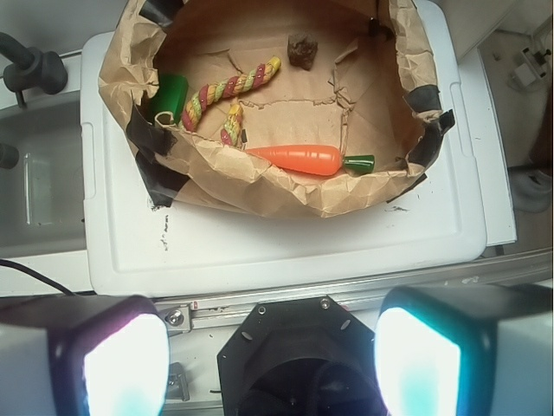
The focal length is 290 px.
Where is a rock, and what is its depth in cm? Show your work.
Position in the image: (302, 50)
Opposite edges: (302, 34), (302, 68)
Size in pixels = 68 - 34 = 34 px
Physical size ≈ 3.4 cm
Depth = focal length · physical size / size in pixels = 290 · 3.4 / 34 = 29.0 cm
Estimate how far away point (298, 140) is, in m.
0.299
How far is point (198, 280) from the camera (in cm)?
30.1
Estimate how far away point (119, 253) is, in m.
0.306
